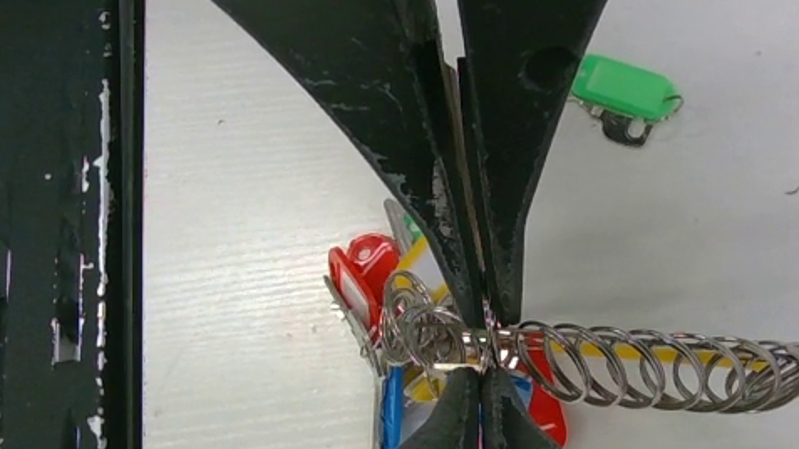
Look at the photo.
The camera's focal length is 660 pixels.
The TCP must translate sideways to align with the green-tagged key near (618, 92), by 0.06 meters right.
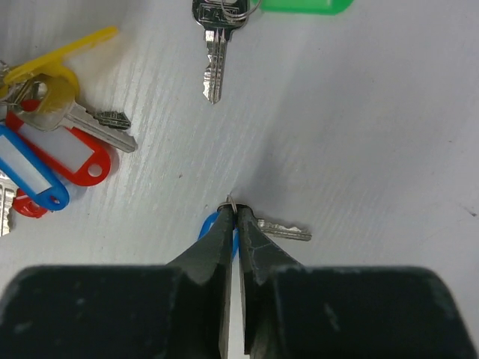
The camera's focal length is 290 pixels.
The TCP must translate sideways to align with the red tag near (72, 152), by 0.08 meters left.
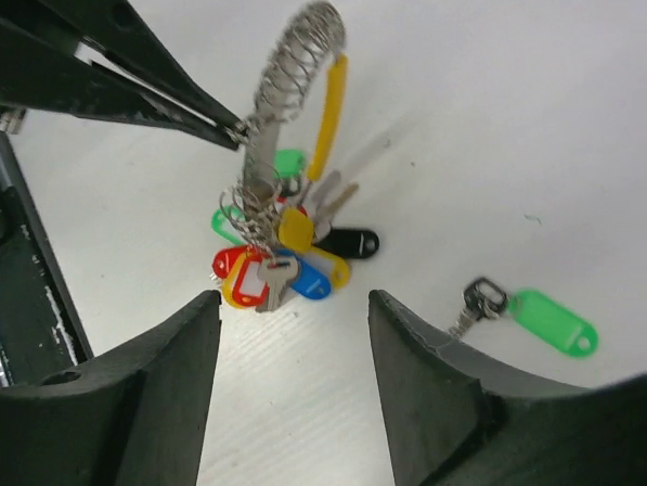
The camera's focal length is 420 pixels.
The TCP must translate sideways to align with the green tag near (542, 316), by 0.14 meters right.
